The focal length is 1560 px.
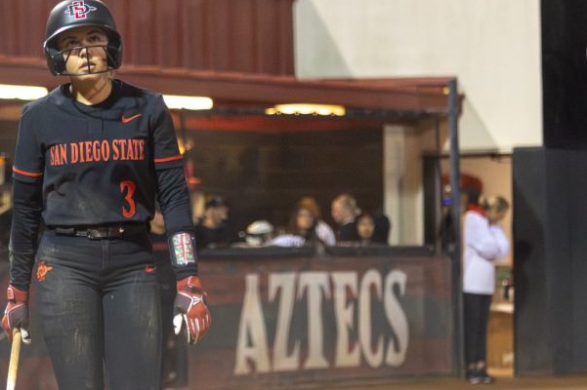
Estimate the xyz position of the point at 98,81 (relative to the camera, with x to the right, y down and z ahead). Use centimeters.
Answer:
(-72, -42, 576)

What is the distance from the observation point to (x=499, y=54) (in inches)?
715

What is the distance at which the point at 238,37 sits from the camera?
20388 mm

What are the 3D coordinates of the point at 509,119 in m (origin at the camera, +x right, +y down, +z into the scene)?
(2.49, -0.87, 18.02)

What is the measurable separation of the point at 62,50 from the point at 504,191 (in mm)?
14770

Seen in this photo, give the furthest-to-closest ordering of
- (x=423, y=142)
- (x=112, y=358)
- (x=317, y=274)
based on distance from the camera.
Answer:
(x=423, y=142), (x=317, y=274), (x=112, y=358)

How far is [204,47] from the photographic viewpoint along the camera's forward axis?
2010 cm

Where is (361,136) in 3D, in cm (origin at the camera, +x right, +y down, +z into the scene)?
(86, -75, 1974)

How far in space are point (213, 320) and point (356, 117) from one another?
290 cm

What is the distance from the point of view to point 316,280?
1603 cm

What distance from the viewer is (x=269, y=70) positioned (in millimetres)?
20595

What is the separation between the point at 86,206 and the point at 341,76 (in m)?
14.7

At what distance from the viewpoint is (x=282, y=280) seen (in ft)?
51.8

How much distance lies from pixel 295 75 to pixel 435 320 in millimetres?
4918

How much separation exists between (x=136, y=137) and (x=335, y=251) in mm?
10605

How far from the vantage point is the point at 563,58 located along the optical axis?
59.1 feet

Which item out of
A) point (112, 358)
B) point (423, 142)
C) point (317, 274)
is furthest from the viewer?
point (423, 142)

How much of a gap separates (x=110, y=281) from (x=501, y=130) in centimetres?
1284

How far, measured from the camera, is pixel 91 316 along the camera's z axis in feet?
18.6

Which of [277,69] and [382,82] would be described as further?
[277,69]

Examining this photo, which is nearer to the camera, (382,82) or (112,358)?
(112,358)

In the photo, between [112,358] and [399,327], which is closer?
[112,358]

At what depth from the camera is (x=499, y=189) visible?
20116mm
